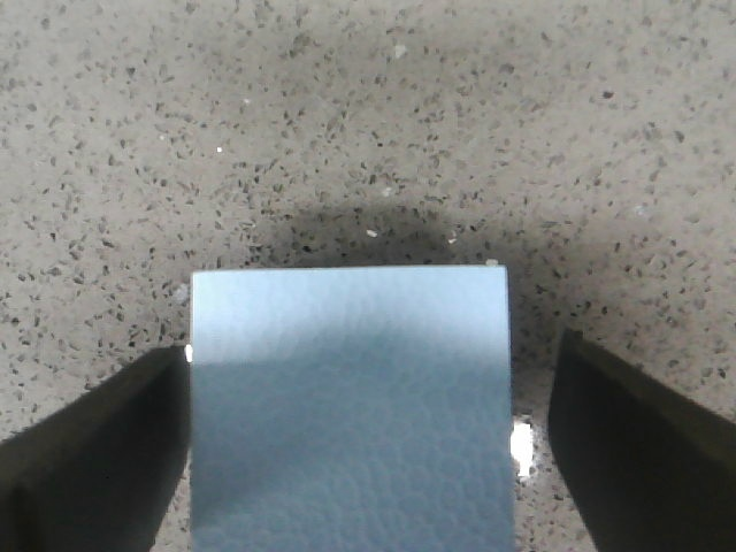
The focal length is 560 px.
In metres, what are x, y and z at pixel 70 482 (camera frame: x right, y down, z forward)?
(-0.036, 0.028, 0.069)

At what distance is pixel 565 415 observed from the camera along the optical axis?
0.101 metres

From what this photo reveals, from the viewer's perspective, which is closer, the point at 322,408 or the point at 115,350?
the point at 322,408

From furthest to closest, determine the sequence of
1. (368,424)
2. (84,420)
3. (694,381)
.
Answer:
1. (694,381)
2. (368,424)
3. (84,420)

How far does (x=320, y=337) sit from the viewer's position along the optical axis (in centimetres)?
10.6

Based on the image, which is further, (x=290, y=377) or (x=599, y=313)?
(x=599, y=313)

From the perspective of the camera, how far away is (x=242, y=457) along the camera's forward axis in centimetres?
10.4

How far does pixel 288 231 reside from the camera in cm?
16.9

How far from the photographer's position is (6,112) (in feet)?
0.563

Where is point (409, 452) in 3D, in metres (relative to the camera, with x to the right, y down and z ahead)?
(0.008, 0.037, 0.104)

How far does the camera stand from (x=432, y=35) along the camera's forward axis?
0.566 feet

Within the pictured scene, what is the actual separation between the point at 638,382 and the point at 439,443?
3.7 cm

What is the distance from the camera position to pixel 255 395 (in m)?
0.105

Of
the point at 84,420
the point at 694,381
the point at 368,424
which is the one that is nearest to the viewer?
the point at 84,420

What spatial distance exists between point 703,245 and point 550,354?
5.6 centimetres

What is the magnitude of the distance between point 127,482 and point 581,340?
0.078 meters

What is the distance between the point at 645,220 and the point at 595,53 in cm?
5.3

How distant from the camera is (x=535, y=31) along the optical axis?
173 mm

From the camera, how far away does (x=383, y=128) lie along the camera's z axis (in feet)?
0.560

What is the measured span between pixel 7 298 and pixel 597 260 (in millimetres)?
175

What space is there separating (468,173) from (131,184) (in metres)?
0.101

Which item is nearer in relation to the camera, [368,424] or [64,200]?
[368,424]

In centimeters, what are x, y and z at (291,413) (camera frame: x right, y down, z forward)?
(-1.4, 3.0, 10.5)
